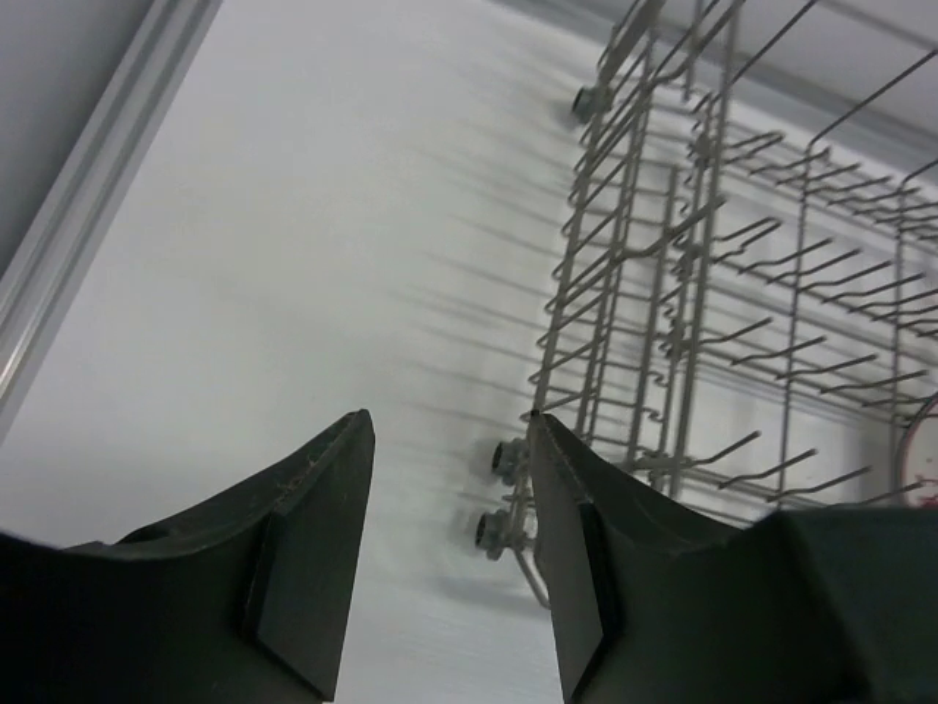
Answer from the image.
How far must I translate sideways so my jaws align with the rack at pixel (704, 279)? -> right: 104 millimetres
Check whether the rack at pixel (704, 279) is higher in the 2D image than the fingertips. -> yes
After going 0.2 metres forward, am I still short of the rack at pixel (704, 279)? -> no
